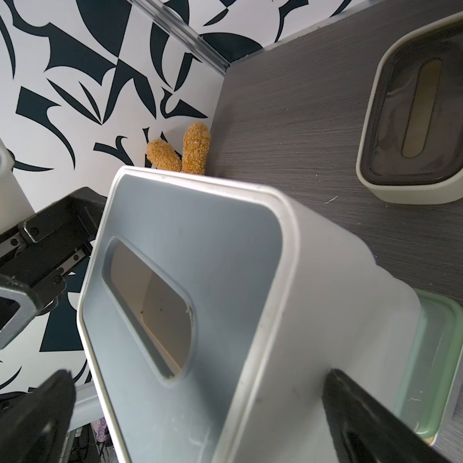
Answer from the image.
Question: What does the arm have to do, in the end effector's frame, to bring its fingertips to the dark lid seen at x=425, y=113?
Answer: right 26.4 cm; up 7.0 cm; forward 27.6 cm

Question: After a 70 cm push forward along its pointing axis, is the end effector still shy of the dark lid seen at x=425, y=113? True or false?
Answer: false

